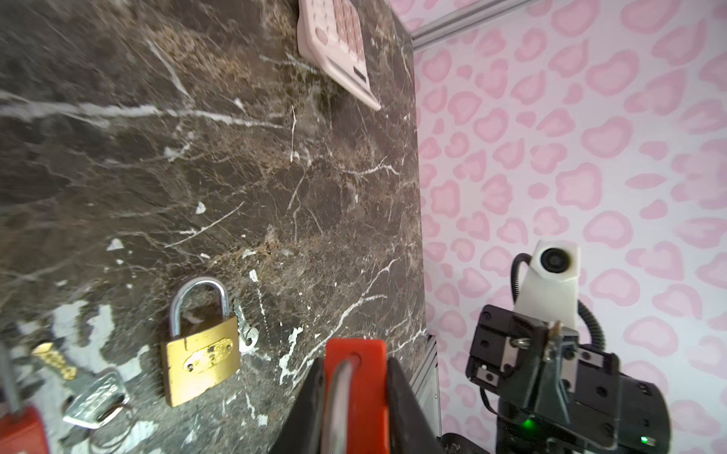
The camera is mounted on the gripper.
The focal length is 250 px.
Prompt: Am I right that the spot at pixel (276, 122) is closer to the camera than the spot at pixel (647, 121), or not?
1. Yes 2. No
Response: 1

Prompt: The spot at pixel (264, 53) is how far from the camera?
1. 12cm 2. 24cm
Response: 2

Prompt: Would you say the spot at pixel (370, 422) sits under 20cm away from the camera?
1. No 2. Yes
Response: 2

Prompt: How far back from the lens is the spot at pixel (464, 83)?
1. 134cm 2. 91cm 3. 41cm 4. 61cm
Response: 4

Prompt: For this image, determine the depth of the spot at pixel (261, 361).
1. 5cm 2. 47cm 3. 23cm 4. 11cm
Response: 3

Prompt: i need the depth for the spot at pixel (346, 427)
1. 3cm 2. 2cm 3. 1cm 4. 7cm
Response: 4

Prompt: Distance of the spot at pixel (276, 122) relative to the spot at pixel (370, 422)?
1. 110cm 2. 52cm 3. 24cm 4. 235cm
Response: 3

